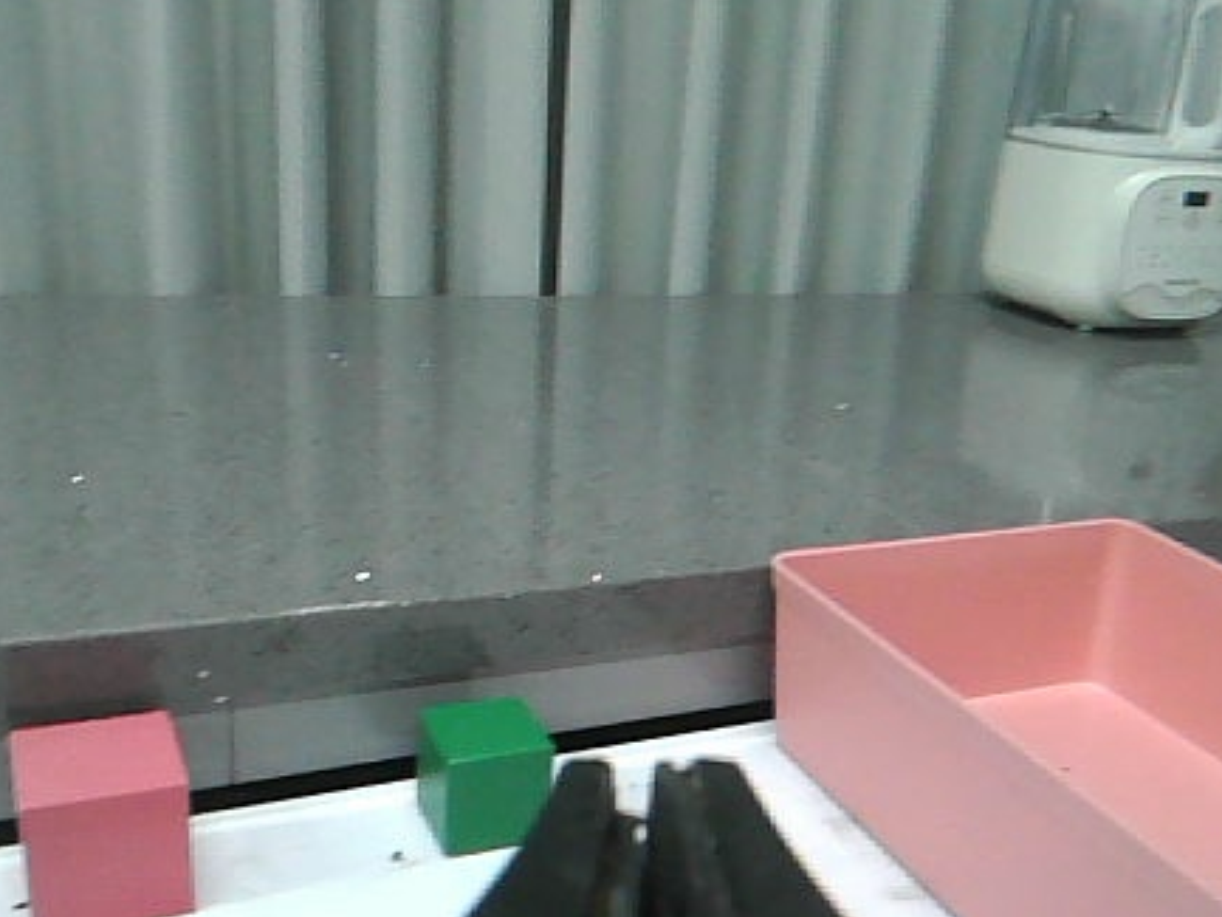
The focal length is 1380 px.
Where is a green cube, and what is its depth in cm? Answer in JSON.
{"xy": [484, 749], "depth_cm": 59.1}
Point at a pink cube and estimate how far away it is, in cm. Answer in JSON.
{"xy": [103, 782], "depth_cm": 52.4}
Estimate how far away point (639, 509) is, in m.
0.751
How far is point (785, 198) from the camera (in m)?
1.361
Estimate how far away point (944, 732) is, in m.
0.563
